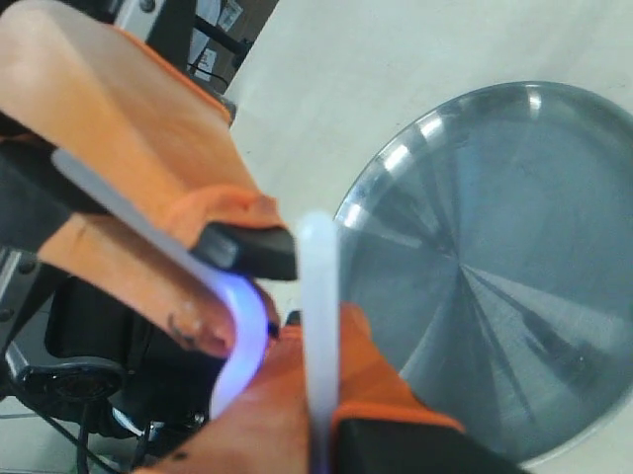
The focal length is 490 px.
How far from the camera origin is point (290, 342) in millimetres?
98

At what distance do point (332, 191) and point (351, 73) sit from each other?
0.161 m

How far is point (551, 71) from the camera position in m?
0.327

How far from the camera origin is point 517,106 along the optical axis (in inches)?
13.05

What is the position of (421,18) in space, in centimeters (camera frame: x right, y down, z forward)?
(10.6, -19.8, 49.0)

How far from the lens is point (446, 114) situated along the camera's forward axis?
1.246 feet

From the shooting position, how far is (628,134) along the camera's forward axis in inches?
10.38

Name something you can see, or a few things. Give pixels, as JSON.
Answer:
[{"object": "stick", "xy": [318, 286]}]

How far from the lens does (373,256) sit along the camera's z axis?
0.397 m

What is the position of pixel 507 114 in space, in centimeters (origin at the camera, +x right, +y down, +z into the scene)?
(13.2, -7.0, 33.6)

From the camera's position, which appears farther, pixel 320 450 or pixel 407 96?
pixel 407 96

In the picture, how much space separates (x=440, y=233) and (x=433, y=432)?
0.955 ft

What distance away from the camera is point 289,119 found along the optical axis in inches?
25.65

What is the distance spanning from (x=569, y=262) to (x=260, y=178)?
1.444 ft

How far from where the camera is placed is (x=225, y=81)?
196.2 cm

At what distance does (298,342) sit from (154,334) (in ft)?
1.272

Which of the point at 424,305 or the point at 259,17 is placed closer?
the point at 424,305
